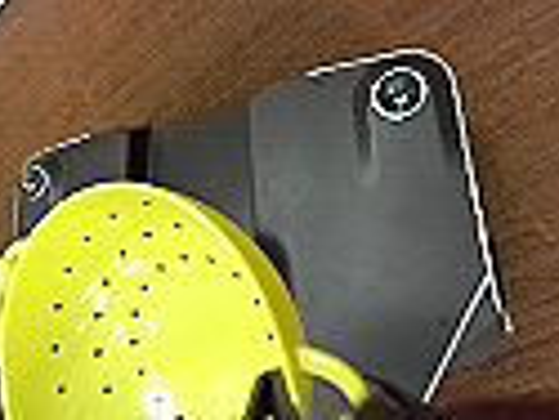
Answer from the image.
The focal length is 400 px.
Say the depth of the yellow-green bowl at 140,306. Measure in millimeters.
170 millimetres

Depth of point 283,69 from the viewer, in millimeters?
775 millimetres

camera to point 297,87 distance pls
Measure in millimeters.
481 millimetres

